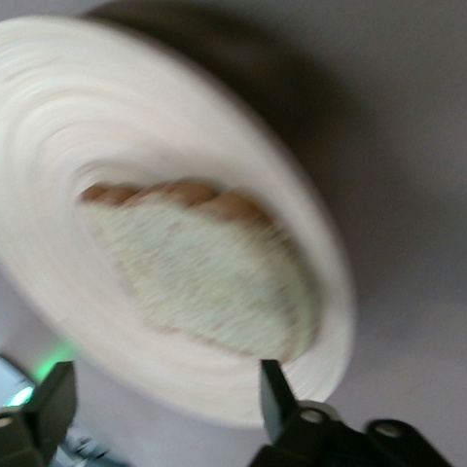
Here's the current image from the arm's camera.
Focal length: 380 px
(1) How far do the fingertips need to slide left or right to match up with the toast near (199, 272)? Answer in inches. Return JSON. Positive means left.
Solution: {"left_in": -0.6}
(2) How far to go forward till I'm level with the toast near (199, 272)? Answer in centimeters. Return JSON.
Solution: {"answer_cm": 5.2}
